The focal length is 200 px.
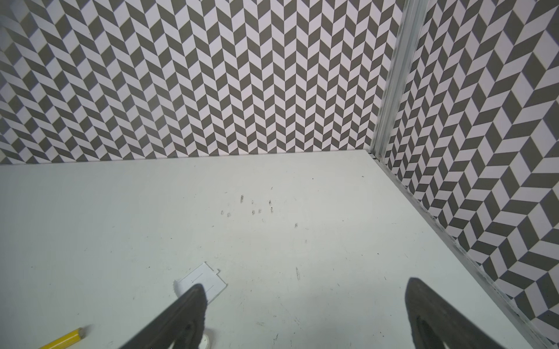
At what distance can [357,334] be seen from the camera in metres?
0.197

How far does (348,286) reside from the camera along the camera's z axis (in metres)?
0.236

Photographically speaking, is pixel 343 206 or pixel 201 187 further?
pixel 201 187

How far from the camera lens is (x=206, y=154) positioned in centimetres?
49.2

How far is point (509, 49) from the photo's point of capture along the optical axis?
25.1 cm

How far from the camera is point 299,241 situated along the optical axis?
0.286m

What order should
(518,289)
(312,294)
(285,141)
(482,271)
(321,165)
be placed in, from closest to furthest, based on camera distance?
1. (312,294)
2. (518,289)
3. (482,271)
4. (321,165)
5. (285,141)

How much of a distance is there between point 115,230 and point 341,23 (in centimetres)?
53.5

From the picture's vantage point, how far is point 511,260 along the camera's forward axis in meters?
0.266

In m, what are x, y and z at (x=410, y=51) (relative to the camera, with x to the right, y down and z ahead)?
(0.229, -0.257, 0.401)

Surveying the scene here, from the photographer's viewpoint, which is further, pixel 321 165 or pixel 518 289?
pixel 321 165

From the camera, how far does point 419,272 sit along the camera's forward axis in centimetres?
25.1

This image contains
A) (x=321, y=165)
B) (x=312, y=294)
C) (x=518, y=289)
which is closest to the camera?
(x=312, y=294)

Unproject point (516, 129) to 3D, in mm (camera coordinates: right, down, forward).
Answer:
(279, -67, 250)

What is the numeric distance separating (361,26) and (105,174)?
0.616 meters

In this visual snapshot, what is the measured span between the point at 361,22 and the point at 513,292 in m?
0.499

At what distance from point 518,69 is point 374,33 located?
10.40 inches

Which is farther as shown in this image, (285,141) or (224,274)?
(285,141)

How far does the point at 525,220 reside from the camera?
0.248 m

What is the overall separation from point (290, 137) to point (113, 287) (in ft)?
1.340

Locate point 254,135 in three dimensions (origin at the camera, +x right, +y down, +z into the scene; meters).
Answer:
(-0.109, -0.115, 0.488)

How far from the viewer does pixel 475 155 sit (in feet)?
0.992

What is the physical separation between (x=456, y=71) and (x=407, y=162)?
0.179 meters
